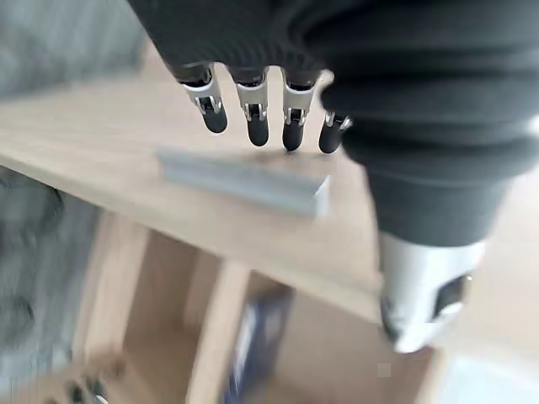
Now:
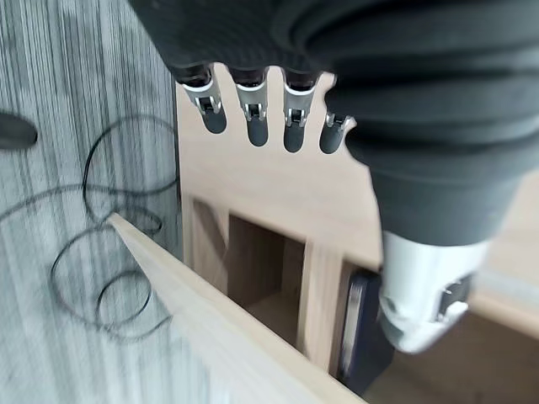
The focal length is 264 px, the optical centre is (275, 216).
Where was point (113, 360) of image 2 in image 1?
out of view
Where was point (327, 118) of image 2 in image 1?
on the gripper
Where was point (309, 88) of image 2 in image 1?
on the gripper
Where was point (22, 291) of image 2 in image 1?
out of view
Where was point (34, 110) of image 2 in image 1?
out of view
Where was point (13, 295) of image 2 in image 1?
out of view
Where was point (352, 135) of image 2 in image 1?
on the gripper
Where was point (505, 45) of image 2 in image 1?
on the gripper
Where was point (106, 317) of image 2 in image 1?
out of view
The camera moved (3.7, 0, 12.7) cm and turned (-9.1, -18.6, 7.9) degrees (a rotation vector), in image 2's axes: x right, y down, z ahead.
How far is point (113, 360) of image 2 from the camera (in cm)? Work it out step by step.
Match in image 1: out of view, so can't triangulate
Depth by eye ≈ 70.2 cm
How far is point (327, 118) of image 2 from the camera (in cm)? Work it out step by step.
Match in image 1: it moves with the camera, so can't triangulate
Depth by eye ≈ 14.9 cm
